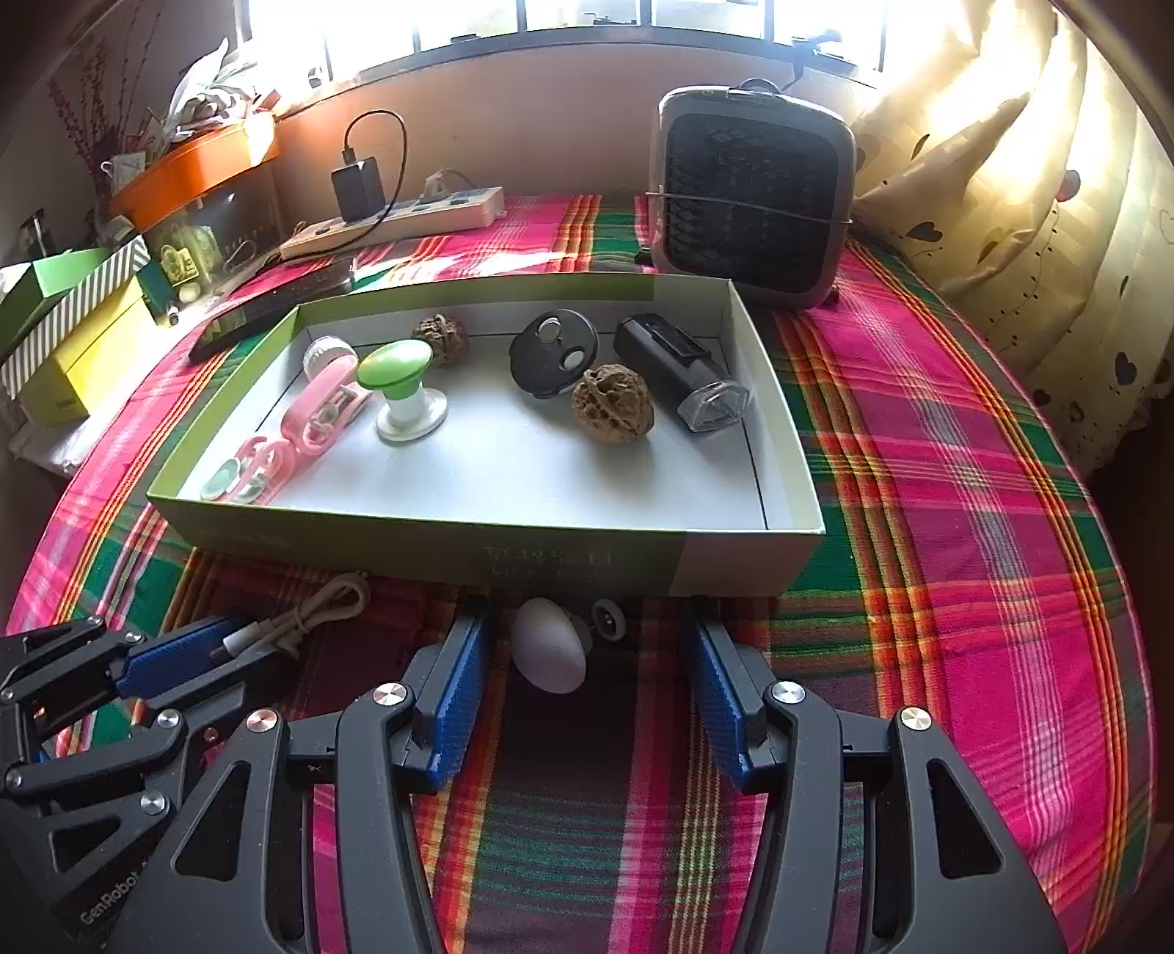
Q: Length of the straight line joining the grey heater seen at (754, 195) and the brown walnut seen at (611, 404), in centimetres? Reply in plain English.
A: The vector from the grey heater seen at (754, 195) to the brown walnut seen at (611, 404) has a length of 15.7cm.
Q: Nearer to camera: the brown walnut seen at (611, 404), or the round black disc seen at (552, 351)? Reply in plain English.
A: When the brown walnut seen at (611, 404) and the round black disc seen at (552, 351) are compared by distance to the camera, the closer is the brown walnut.
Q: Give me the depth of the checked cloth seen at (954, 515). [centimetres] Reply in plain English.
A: From where the picture was taken, the checked cloth seen at (954, 515) is about 14.4cm away.
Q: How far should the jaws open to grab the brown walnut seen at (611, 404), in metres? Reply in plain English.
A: To fit around the brown walnut seen at (611, 404), the fingers should spread 0.028m.
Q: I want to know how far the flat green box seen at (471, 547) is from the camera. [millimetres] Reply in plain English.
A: In camera coordinates, the flat green box seen at (471, 547) has a depth of 114mm.
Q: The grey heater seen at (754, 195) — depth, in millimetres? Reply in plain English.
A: Seen from the camera, the grey heater seen at (754, 195) lies at a depth of 191mm.
